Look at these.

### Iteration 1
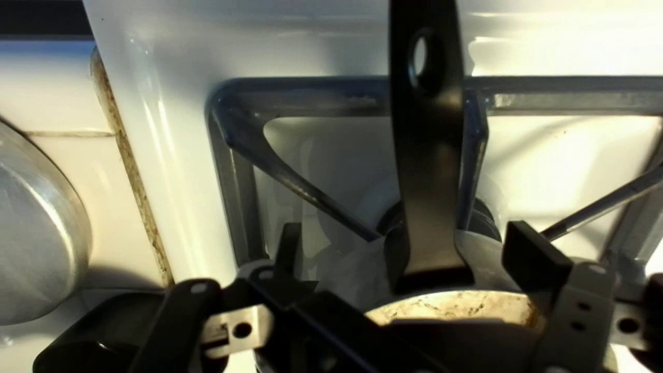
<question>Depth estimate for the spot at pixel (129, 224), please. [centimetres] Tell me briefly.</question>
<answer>I'd estimate 22.6 centimeters.</answer>
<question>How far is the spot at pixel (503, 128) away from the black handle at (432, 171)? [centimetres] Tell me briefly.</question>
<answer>Straight line: 12.7 centimeters.</answer>
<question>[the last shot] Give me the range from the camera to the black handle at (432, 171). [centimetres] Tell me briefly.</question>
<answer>Close to 12.1 centimeters.</answer>

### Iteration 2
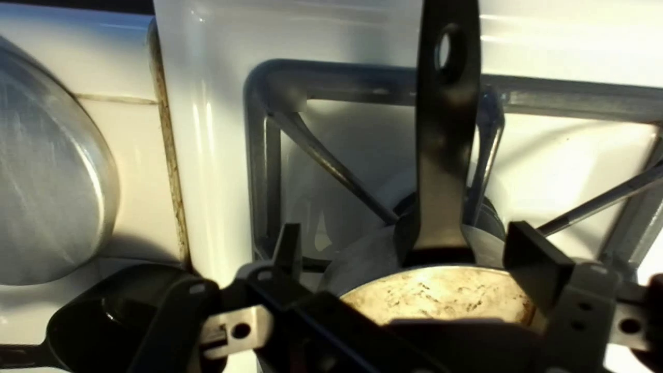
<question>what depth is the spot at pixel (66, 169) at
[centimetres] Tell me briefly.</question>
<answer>The depth is 20.4 centimeters.</answer>
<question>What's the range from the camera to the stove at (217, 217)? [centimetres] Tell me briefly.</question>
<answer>It's roughly 25.0 centimeters from the lens.</answer>
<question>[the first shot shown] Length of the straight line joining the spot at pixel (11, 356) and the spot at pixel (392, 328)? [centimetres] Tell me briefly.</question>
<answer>Best guess: 34.6 centimeters.</answer>
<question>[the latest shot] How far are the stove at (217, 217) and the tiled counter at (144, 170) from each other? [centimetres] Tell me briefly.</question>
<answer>It comes to 5.2 centimeters.</answer>
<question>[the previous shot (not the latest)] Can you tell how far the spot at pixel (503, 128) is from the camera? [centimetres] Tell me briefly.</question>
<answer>Looks like 22.3 centimeters.</answer>
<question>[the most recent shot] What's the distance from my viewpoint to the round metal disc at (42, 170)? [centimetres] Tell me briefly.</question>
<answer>About 20.3 centimeters.</answer>
